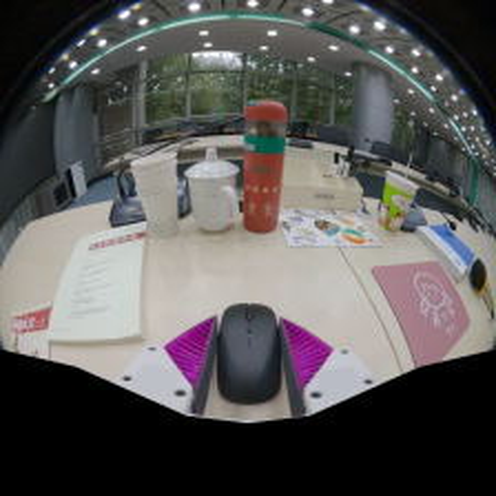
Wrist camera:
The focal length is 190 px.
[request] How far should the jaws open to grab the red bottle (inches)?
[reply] 2.3 inches, roughly.
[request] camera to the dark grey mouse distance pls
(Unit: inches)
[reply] Somewhere near 5.2 inches.
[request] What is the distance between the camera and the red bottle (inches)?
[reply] I'd say 9.1 inches.
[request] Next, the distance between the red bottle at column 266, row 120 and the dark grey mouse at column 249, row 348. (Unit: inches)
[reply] roughly 10.9 inches
